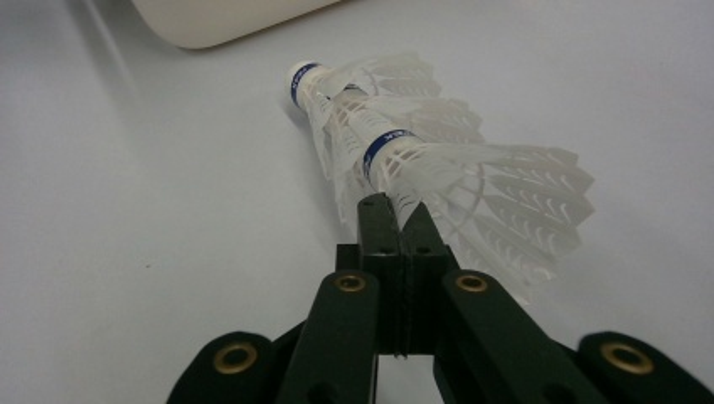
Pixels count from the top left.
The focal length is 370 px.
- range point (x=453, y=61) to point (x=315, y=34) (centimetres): 9.4
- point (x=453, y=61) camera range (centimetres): 22.9
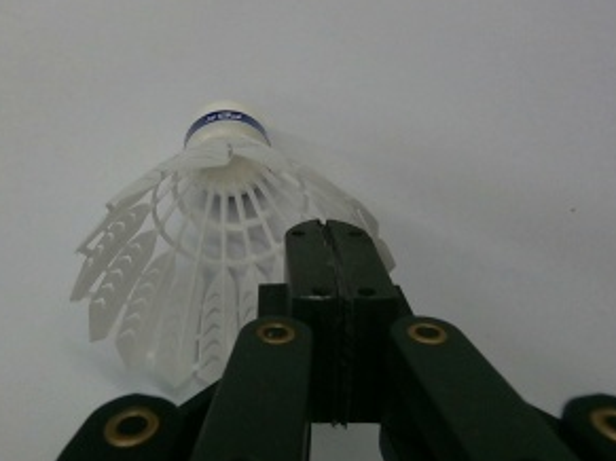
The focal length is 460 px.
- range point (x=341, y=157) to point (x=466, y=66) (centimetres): 7.0
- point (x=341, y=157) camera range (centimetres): 15.7
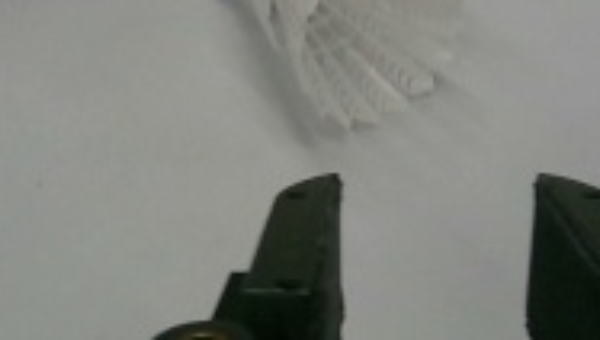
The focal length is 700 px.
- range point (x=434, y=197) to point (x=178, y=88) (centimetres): 9.6
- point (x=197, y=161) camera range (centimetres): 22.5
